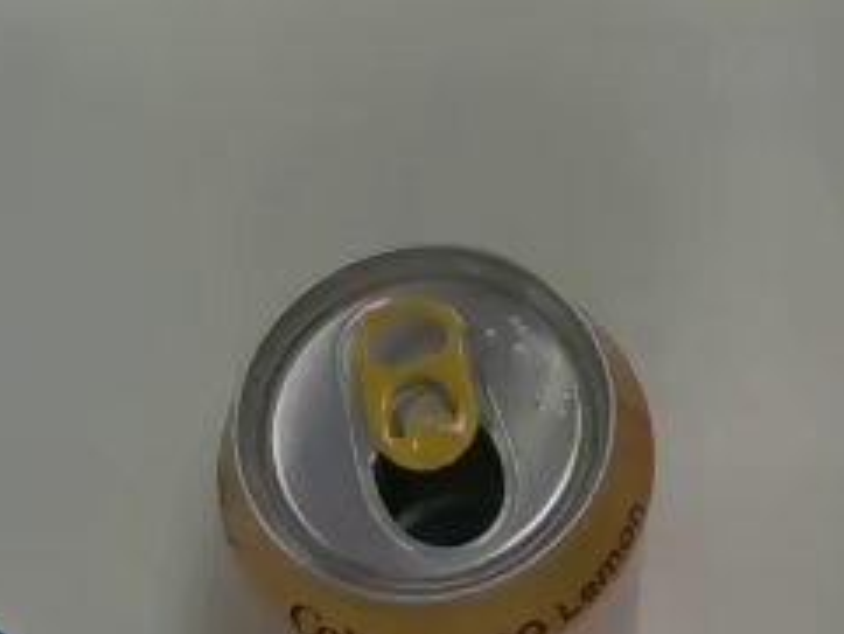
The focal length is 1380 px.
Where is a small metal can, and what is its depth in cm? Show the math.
Pixel: (464, 499)
Endpoints: (221, 480), (638, 535)
Size in the image = √((638 − 221)² + (535 − 480)²) = 421 px
True size ≈ 6.1 cm
Distance from the camera = focal length × true size ÷ size in the image = 1380 × 6.1 ÷ 421 = 20.0 cm
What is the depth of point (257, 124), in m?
0.377
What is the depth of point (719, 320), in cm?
34.3
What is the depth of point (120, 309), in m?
0.351
